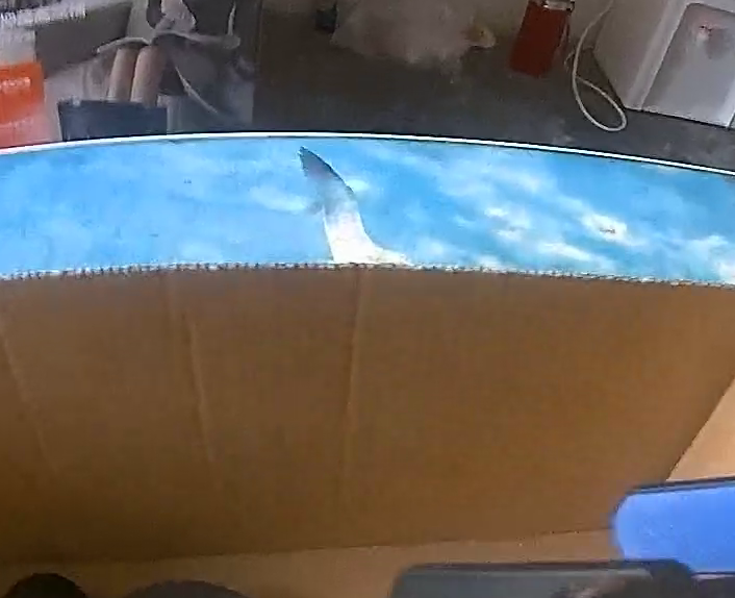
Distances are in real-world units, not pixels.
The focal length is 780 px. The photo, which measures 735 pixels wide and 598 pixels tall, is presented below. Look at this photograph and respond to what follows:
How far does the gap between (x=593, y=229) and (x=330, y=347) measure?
0.768 feet

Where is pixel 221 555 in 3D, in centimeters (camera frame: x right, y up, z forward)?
(-4.9, -7.9, 23.8)

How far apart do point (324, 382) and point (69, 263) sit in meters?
0.186

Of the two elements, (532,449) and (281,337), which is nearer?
(281,337)

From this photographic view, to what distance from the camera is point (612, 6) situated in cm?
148.0

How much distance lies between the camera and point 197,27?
89.1cm

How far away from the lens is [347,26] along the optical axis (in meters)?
1.483

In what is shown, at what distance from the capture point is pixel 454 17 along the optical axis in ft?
4.894

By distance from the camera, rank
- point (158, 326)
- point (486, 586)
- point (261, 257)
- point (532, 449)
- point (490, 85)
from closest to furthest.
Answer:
point (486, 586) < point (158, 326) < point (532, 449) < point (261, 257) < point (490, 85)

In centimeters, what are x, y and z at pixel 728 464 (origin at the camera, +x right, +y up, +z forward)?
(10.6, -4.7, 20.7)

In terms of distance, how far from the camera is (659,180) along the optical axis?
16.52 inches

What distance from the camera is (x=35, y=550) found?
228 mm

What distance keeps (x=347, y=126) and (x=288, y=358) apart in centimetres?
114.4

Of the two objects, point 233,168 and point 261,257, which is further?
point 233,168

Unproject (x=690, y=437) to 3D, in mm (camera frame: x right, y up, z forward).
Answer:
(99, -41, 222)

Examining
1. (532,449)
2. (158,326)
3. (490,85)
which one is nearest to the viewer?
(158,326)

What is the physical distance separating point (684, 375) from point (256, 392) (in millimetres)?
115

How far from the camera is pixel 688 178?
1.401 ft

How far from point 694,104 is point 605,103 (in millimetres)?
184

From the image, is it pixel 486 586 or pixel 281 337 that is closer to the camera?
pixel 486 586

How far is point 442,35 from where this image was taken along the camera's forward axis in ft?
4.845

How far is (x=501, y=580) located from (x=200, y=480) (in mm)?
121

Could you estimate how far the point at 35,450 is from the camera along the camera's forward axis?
0.196 meters
